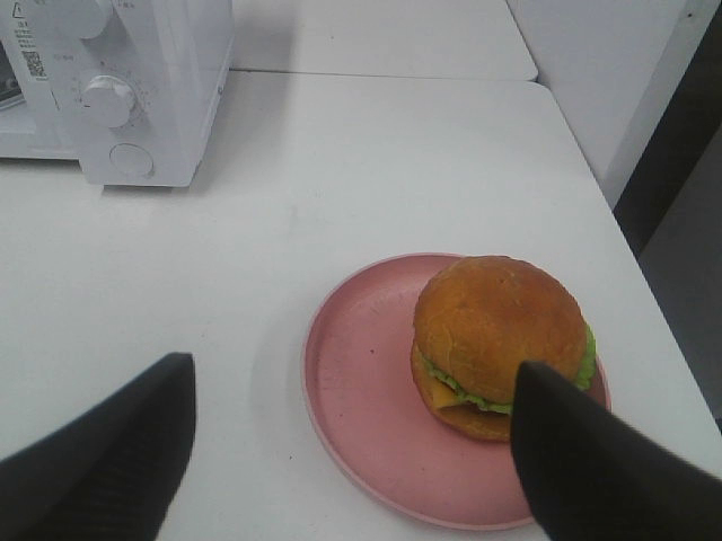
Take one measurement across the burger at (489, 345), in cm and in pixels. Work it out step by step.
True size ≈ 10.9 cm
Endpoints: (419, 390), (570, 295)
Size in pixels = √((570 - 419)² + (390 - 295)²) = 178 px
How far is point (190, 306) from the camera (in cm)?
44.2
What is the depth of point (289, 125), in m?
0.62
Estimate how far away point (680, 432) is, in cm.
38.3
